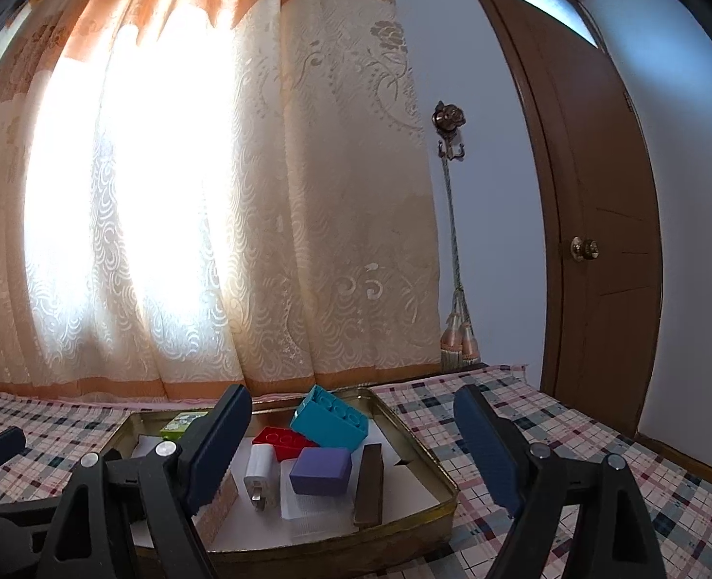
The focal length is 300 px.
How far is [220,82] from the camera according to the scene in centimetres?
34.9

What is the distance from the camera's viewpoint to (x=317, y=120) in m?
0.37

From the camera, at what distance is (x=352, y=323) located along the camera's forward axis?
0.42 meters

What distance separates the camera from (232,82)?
0.35 metres

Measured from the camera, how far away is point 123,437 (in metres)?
0.21

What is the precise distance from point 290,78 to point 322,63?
52mm

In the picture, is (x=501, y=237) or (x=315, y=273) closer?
(x=315, y=273)

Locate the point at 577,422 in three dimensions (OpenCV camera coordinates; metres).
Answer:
(0.259, 0.150, 0.251)

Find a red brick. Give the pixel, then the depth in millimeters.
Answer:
[283, 442], 257 millimeters

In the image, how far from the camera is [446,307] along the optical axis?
0.52 m

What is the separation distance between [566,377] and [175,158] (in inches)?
37.76

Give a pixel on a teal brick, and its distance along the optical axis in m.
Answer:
[331,424], 0.245 m

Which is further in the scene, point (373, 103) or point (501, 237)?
point (501, 237)

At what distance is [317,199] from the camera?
0.39m

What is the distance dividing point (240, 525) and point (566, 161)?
90.1cm

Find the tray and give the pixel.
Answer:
(411, 431)

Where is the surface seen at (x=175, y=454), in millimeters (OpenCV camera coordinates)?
(-50, 45, 62)

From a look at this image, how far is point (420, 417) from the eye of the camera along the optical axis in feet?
1.10

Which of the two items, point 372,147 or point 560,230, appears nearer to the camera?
point 372,147

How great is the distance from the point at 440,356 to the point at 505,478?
0.43 meters
